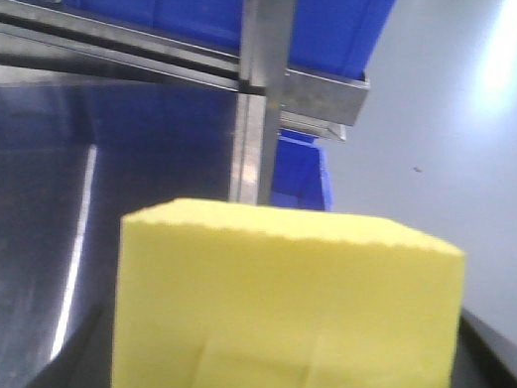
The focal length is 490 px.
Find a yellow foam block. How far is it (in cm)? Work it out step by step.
Position in the image: (284, 328)
Opposite edges: (114, 326), (456, 341)
Size in pixels = sqrt((456 - 114)^2 + (341 - 326)^2) = 342 px
True size: about 5.4 cm
Depth = focal length * true size / size in pixels = 490 * 5.4 / 342 = 7.7 cm
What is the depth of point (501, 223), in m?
2.27
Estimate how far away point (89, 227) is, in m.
0.43
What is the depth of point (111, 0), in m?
0.65
